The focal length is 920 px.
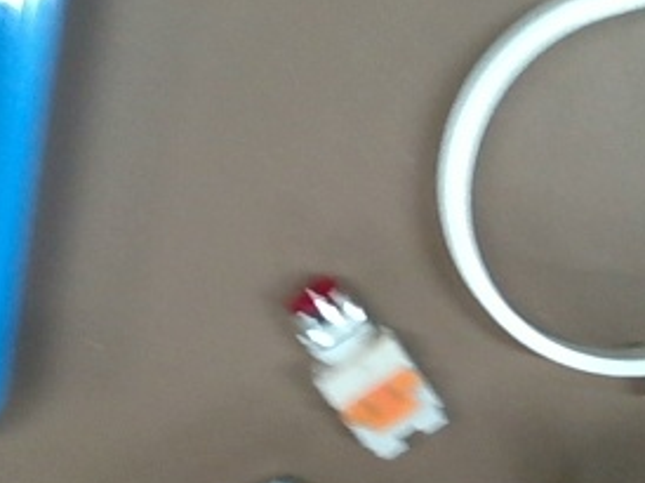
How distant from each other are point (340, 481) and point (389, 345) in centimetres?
8.2

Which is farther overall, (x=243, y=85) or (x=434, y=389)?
(x=434, y=389)

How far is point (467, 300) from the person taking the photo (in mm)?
408

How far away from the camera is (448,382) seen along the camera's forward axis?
1.359 ft

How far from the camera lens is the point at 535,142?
39.7 centimetres

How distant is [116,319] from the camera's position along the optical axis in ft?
1.321

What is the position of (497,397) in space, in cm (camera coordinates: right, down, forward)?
(8.0, 7.2, 41.6)

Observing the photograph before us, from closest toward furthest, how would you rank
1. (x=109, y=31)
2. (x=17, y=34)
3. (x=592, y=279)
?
(x=17, y=34) < (x=109, y=31) < (x=592, y=279)

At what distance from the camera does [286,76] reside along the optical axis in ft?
1.275

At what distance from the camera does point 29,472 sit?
41.3 cm

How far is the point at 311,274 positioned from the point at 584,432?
0.148 m

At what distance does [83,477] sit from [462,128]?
232mm

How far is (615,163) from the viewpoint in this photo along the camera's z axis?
1.313 ft

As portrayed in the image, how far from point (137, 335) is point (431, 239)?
137mm

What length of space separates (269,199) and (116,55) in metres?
0.087

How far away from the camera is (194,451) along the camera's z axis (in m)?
0.415

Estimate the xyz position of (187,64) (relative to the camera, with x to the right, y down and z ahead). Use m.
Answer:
(-0.056, -0.072, 0.386)

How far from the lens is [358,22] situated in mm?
386

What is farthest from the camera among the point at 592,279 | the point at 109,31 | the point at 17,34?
the point at 592,279

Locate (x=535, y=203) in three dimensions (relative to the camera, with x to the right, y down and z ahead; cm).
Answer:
(9.2, -1.6, 40.1)

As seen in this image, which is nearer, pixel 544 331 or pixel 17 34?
pixel 17 34

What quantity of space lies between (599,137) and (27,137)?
0.775ft

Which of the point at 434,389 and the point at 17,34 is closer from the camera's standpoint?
the point at 17,34
